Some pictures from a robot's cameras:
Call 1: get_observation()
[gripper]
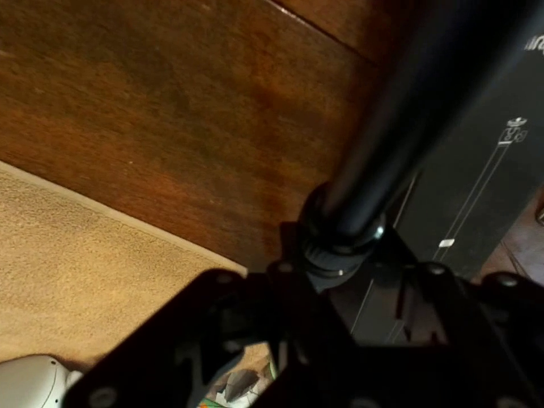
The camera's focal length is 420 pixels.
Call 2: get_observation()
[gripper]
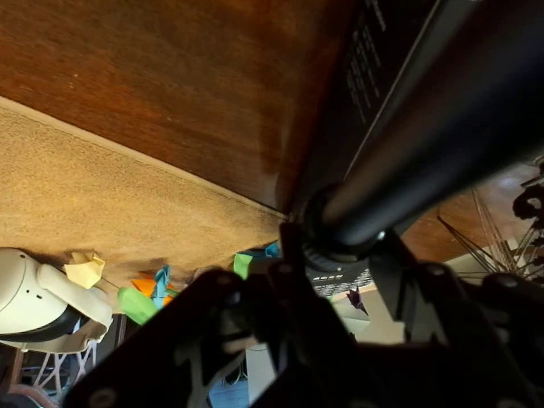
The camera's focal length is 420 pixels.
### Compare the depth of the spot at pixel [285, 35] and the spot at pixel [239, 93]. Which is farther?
The farther one is the spot at pixel [239, 93].

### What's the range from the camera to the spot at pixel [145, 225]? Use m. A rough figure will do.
Estimated at 0.46 m.

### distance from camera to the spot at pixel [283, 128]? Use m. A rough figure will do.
Around 0.33 m.

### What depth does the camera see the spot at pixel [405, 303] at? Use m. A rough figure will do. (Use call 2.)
0.13 m from the camera.

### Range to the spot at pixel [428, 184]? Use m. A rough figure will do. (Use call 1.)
About 0.23 m from the camera.

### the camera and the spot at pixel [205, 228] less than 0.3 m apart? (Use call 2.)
No.

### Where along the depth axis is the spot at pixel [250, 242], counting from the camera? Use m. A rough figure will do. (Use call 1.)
Estimated at 0.37 m.

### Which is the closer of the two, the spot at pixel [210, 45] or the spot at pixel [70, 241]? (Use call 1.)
The spot at pixel [210, 45] is nearer the lens.

